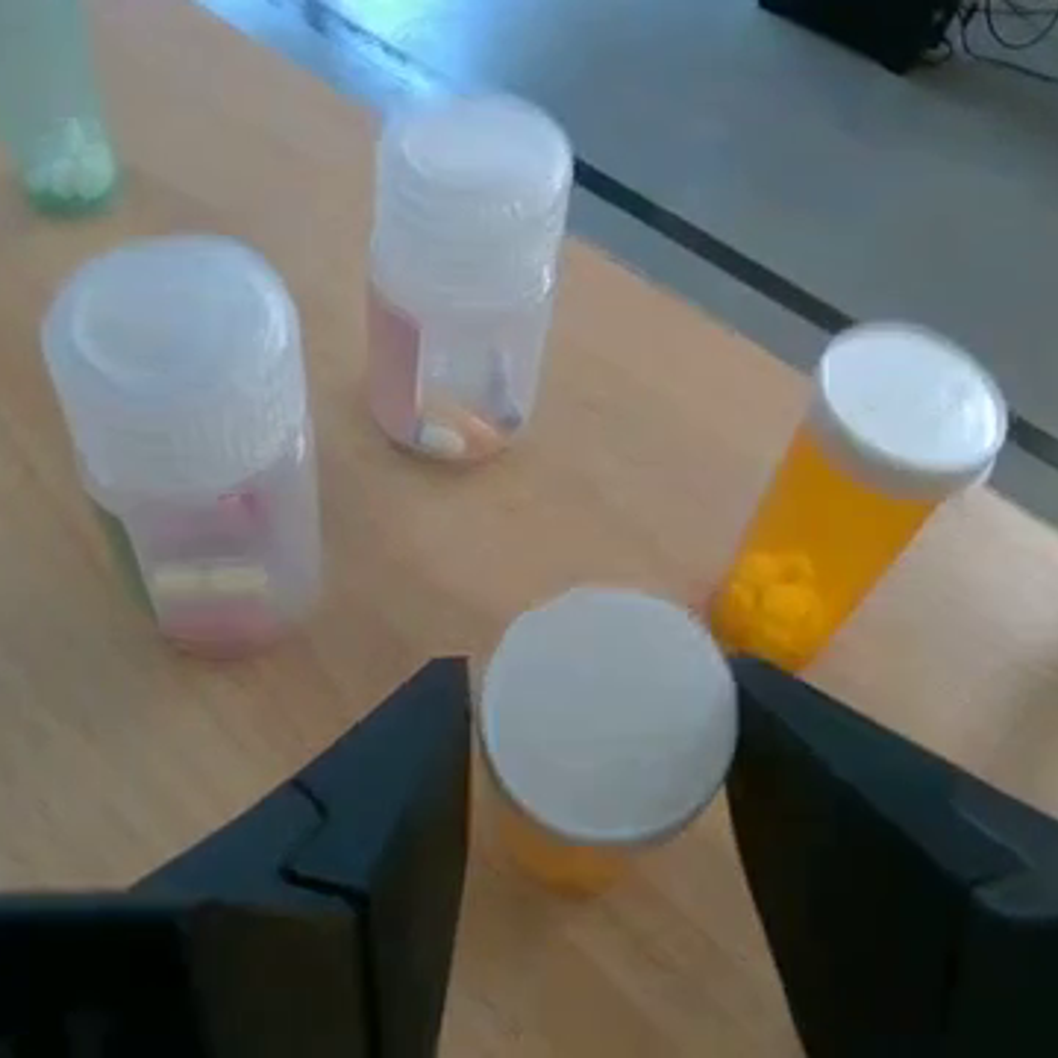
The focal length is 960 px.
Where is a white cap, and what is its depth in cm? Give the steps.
Location: (606, 686)
Endpoints: (480, 715), (736, 715)
Size in the image = 736 - 480 = 256 px
Real size ≈ 2.5 cm
Distance from the camera = focal length × real size / size in the image = 960 × 2.5 / 256 = 9.4 cm
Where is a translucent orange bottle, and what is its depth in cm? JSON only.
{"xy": [894, 445], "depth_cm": 12.5}
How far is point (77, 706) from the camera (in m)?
0.152
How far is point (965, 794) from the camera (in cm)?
7.1
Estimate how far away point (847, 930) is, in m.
0.074
